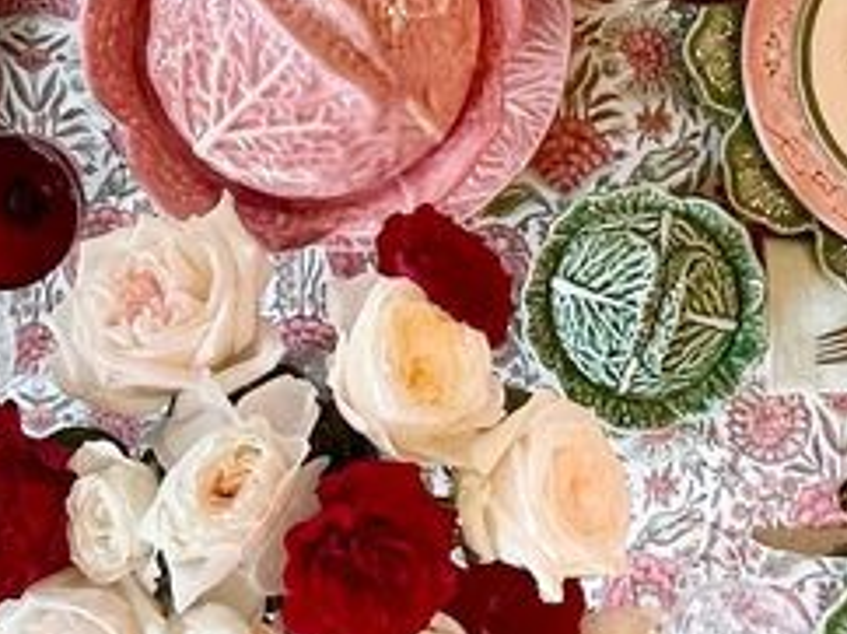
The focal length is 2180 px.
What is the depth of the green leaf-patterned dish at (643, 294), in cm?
142.3
